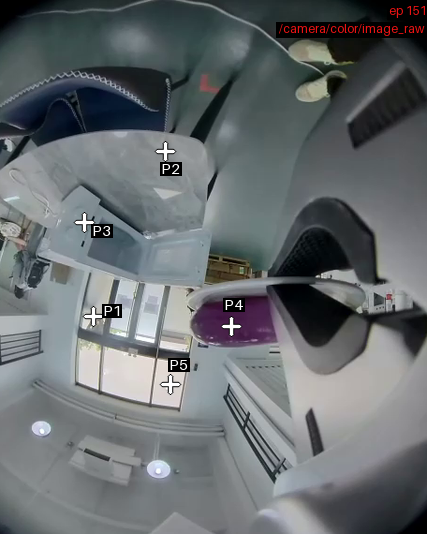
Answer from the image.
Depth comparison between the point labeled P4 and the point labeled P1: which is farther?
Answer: I'd go with the point labeled P1.
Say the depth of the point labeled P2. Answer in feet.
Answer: Looks like 0.9 feet.
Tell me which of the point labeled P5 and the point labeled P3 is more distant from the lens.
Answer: Looks like the point labeled P5.
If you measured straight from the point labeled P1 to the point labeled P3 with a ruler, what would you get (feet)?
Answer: Straight line: 14.1 feet.
